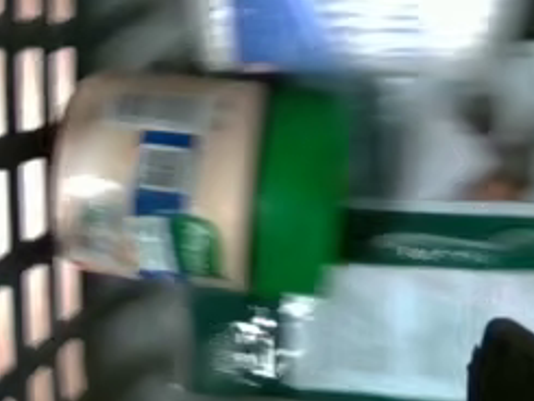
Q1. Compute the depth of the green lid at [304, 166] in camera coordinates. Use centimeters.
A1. 19.9 cm

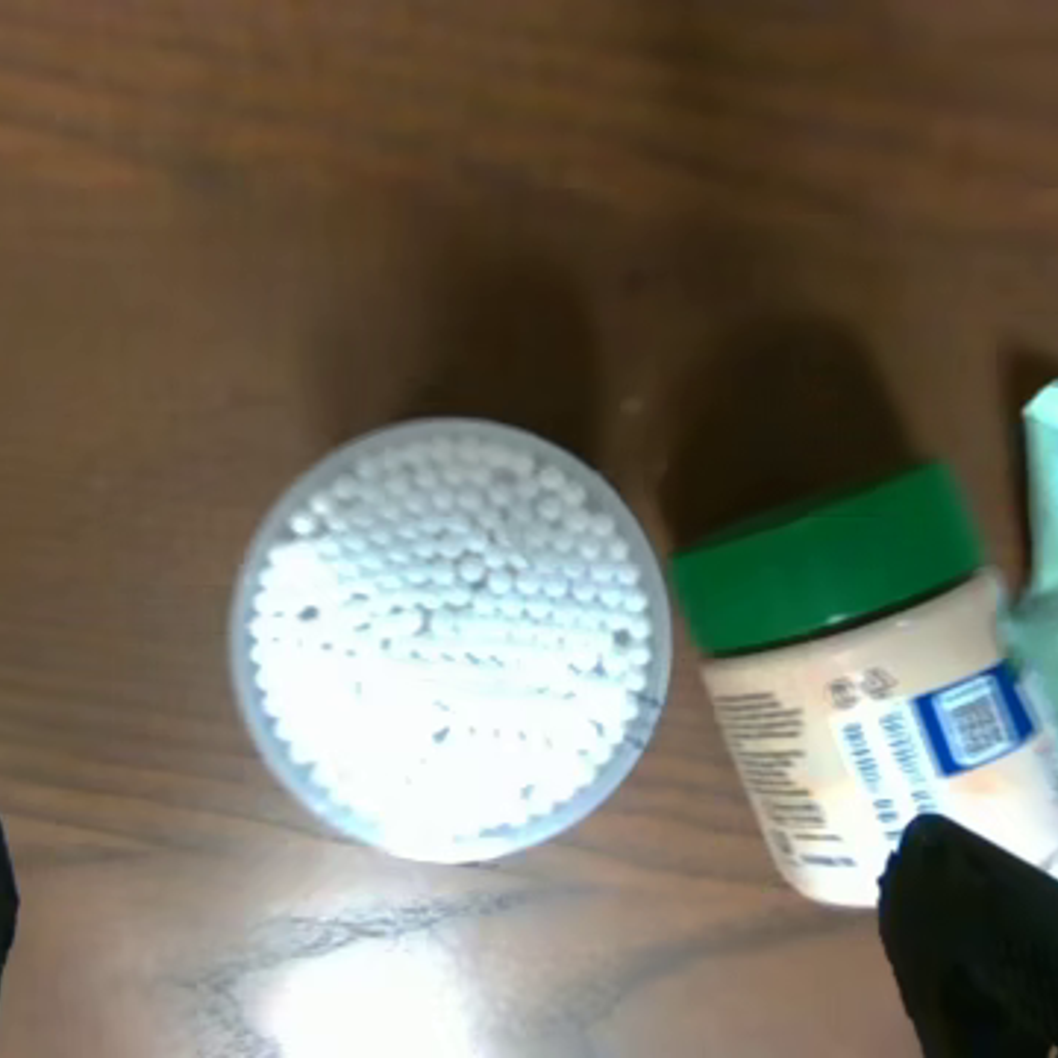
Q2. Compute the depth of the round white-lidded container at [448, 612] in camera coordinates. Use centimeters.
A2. 17.6 cm

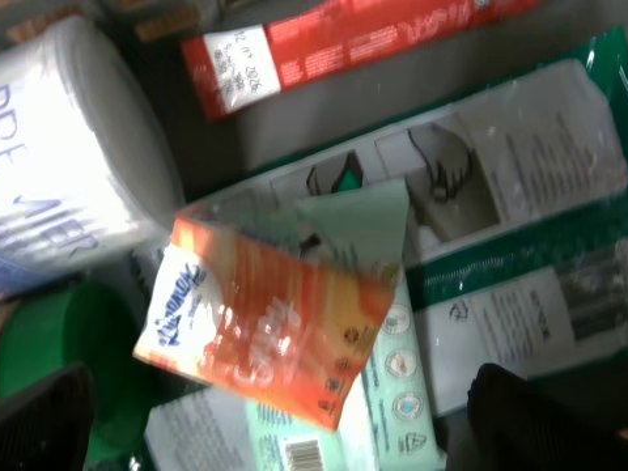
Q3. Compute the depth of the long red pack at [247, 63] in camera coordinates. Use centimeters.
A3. 17.9 cm

